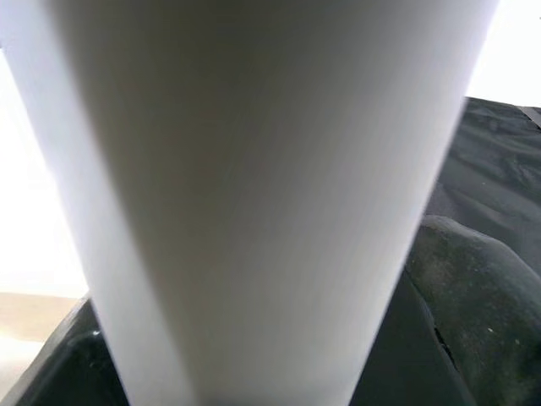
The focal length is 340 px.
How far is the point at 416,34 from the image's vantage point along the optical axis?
7.1cm

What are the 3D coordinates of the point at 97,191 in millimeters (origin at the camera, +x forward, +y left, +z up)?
(54, 28, 1)

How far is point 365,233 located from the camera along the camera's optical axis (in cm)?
5.9

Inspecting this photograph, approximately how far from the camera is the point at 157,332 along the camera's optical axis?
0.056 meters

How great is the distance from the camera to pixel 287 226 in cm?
5.0

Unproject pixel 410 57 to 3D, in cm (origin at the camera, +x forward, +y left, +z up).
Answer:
(7.1, -2.9, 2.9)

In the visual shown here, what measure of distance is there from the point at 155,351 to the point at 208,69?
46mm

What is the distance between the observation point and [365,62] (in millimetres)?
50

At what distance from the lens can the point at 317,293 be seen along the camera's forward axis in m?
0.055

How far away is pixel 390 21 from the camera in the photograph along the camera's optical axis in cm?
5.3

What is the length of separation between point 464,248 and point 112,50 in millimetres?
68

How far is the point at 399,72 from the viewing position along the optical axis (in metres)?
0.062

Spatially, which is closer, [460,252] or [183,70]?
[183,70]

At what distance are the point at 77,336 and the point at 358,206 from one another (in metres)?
0.050

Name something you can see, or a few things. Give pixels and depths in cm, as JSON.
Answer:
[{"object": "leg", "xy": [254, 194], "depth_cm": 4.8}]
